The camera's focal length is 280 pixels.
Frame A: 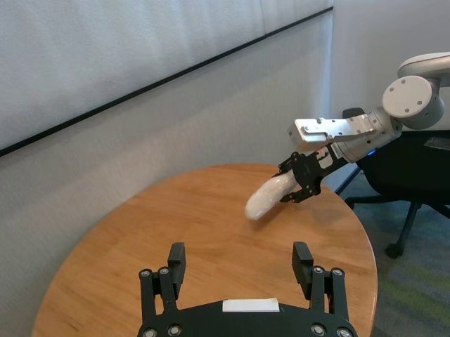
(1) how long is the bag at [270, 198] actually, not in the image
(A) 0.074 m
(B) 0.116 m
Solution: B
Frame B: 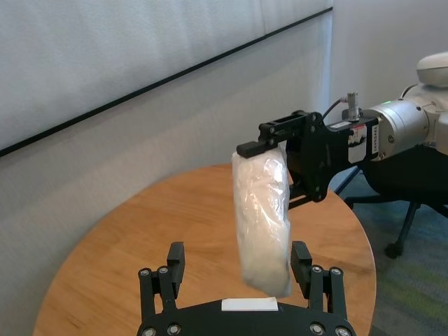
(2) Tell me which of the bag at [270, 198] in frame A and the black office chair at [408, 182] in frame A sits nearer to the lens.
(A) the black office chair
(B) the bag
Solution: B
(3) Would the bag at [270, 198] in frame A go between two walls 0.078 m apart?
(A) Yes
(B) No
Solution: A
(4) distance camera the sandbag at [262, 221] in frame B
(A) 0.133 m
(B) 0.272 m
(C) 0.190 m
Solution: C
